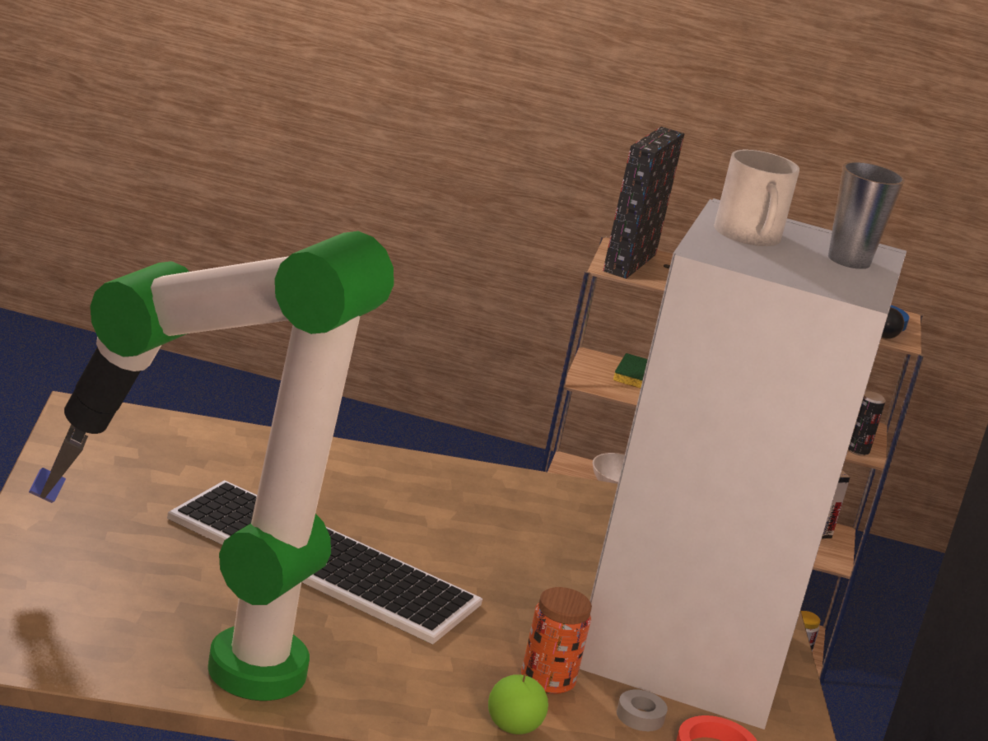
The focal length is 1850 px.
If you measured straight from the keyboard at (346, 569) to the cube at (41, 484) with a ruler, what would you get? 0.42 meters
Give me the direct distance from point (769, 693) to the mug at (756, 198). 0.63 meters
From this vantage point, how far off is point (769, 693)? 2.35 meters
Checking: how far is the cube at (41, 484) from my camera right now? 2.35 meters
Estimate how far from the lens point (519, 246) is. 4.80 meters
